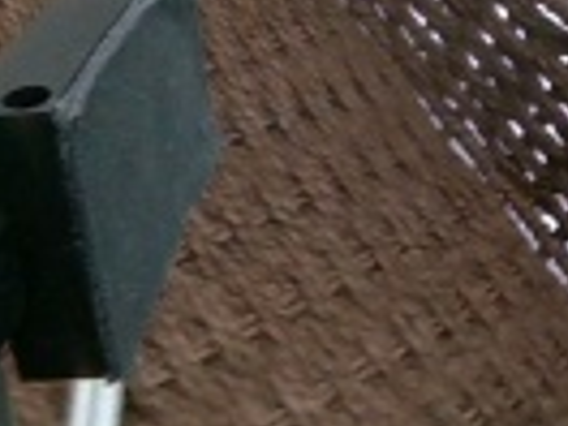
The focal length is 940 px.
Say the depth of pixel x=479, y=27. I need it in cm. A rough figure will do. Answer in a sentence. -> The distance from the camera to pixel x=479, y=27 is 27 cm.
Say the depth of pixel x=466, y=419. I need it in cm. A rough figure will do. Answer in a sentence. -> The distance from the camera to pixel x=466, y=419 is 25 cm.
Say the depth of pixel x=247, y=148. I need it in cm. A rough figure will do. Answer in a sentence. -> The distance from the camera to pixel x=247, y=148 is 28 cm.
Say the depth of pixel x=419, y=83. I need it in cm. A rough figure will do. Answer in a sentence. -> The distance from the camera to pixel x=419, y=83 is 29 cm.
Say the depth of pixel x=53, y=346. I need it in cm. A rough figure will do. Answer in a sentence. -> The distance from the camera to pixel x=53, y=346 is 9 cm.
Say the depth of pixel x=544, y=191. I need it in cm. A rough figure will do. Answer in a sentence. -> The distance from the camera to pixel x=544, y=191 is 27 cm.
